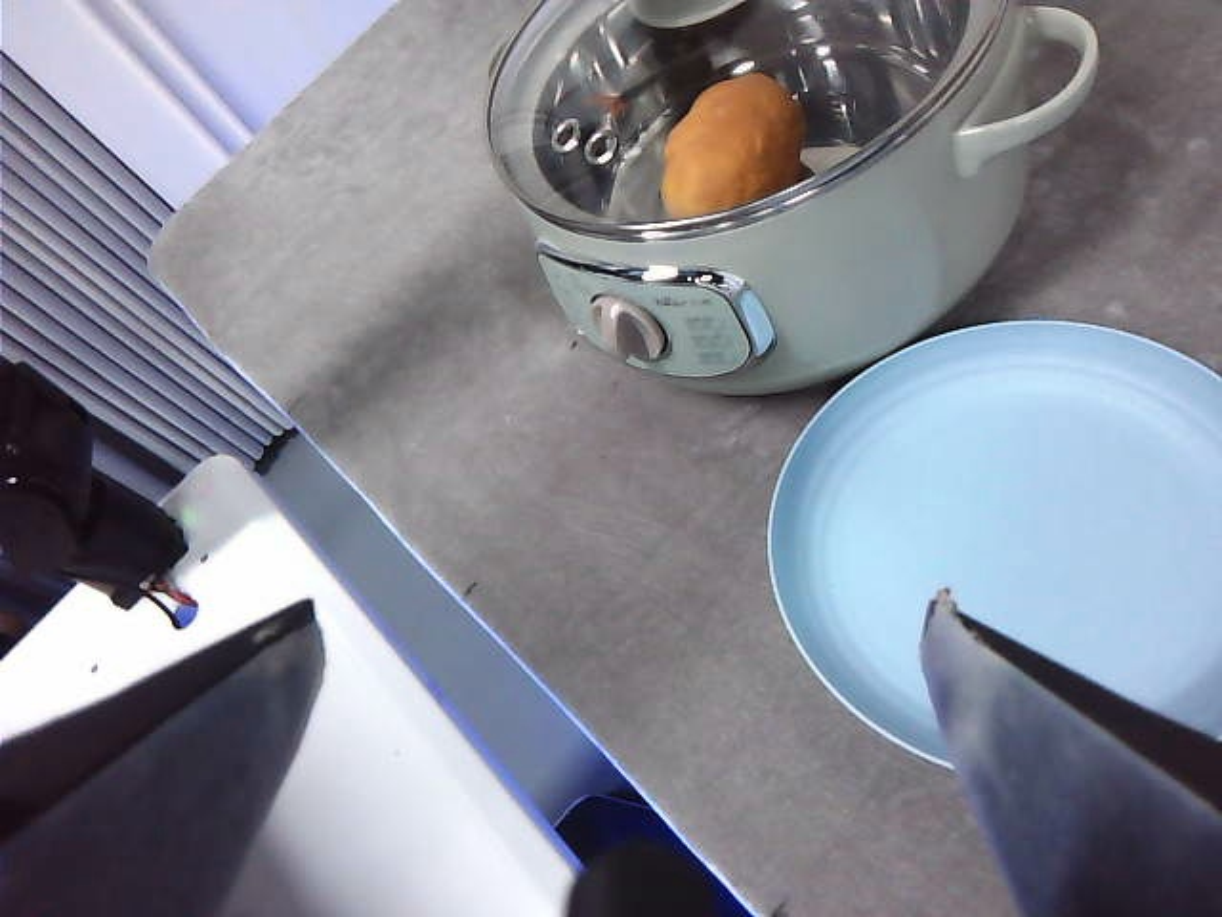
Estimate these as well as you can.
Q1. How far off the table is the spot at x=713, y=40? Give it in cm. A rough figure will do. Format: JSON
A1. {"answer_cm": 9}

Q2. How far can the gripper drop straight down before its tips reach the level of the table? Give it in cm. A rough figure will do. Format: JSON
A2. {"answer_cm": 25}

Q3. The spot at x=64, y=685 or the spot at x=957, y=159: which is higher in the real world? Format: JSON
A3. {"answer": "spot at x=957, y=159"}

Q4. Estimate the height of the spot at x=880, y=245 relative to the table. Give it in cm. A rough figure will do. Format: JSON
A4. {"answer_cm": 9}

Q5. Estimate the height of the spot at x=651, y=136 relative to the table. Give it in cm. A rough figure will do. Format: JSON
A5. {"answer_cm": 6}

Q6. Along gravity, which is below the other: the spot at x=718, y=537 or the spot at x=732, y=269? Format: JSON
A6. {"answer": "spot at x=718, y=537"}

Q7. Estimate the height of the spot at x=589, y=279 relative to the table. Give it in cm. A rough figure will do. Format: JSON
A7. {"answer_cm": 11}

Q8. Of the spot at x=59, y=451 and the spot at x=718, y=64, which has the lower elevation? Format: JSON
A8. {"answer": "spot at x=718, y=64"}

